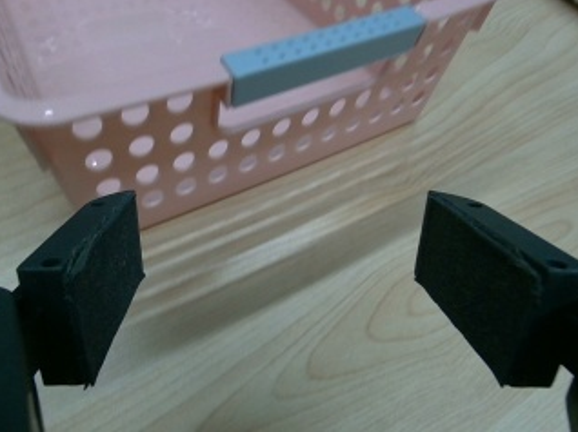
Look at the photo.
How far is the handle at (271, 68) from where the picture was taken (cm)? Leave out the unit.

12.0

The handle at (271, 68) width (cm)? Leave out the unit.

1.5

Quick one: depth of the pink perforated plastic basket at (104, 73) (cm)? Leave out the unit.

24.2

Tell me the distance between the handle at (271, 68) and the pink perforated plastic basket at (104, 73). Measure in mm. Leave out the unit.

160

